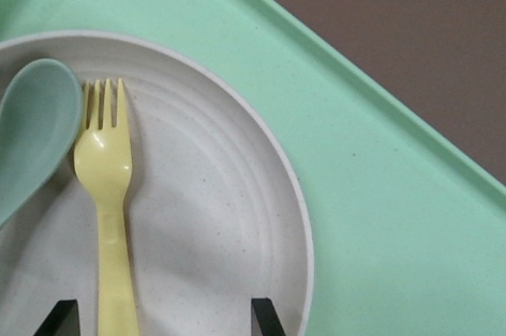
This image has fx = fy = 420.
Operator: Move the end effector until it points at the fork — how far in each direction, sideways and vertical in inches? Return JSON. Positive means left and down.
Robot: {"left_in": 1.1, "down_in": -2.3}
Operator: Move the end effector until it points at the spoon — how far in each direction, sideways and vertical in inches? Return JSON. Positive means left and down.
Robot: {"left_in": 2.1, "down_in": -3.2}
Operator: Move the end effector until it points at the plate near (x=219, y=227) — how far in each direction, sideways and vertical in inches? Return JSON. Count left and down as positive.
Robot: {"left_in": -0.9, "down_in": -1.1}
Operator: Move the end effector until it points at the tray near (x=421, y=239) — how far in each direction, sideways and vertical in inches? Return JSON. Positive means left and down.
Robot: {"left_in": -4.7, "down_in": -0.8}
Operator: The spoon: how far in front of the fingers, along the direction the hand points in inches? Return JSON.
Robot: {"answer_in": 0.9}
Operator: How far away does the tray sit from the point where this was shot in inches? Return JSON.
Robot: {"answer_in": 7.7}
